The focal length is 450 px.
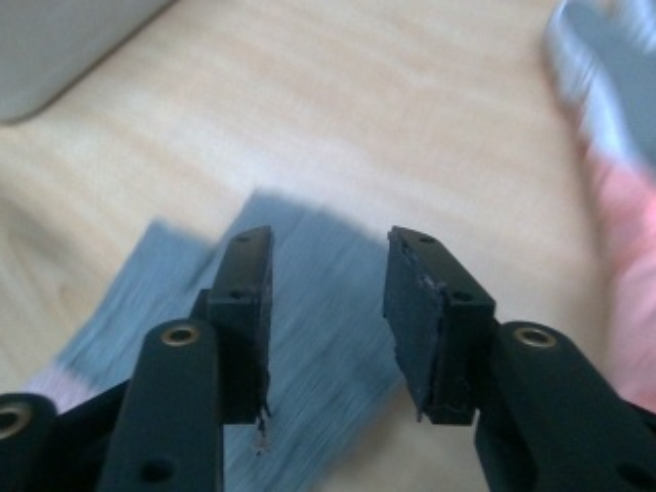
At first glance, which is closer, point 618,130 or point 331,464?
point 331,464

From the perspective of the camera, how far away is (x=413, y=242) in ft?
0.32

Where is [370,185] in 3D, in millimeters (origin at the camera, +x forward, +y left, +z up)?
(199, -18, 27)

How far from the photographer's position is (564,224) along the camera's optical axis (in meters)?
0.18

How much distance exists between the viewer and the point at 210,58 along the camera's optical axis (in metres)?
0.26

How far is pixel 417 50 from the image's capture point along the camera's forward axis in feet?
0.79

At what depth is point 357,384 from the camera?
5.83 inches

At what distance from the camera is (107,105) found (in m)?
0.25

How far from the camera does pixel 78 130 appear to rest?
0.24 m

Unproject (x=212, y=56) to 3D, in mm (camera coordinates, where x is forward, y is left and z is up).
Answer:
(258, 69, 112)

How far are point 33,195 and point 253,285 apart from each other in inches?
7.94

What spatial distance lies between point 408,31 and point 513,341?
22.1 cm

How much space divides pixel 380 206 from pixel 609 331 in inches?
3.60

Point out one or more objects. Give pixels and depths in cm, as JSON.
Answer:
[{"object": "folded glove", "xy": [304, 308], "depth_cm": 16.3}]

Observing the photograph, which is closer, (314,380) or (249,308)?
(249,308)

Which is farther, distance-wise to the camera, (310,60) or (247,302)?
(310,60)

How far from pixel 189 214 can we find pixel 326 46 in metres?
0.13

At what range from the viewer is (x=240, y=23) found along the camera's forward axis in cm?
27.0
